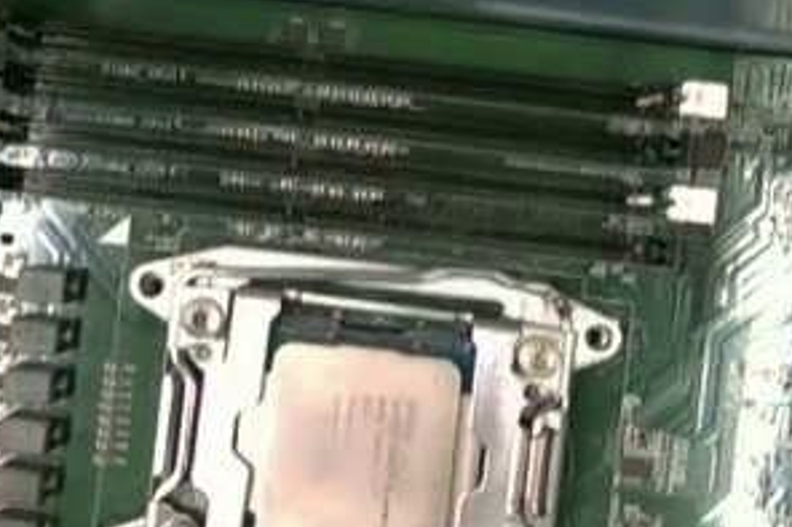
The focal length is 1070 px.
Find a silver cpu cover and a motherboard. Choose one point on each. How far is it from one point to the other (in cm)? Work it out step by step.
Silver cpu cover: at (362, 421), depth ≈ 21.4 cm
Motherboard: at (148, 319), depth ≈ 22.3 cm
Offset across the image ≈ 4.9 cm
Depth offset = 22.3 − 21.4 = 0.9 cm
Total distance = √(offset across the image² + depth offset²) = √(4.9² + 0.9²) = 5.0 cm
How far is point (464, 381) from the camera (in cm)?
21.7
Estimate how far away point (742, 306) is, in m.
0.222
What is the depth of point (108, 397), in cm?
22.2
